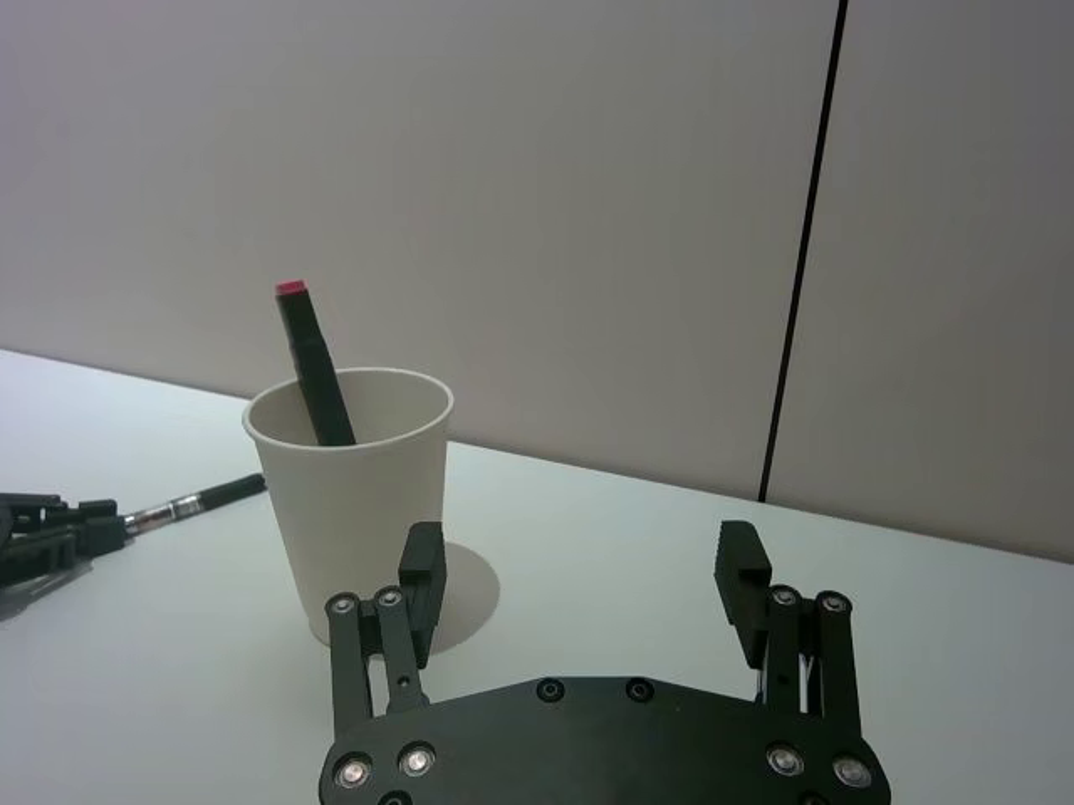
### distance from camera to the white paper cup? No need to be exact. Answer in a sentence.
The depth is 26 centimetres.

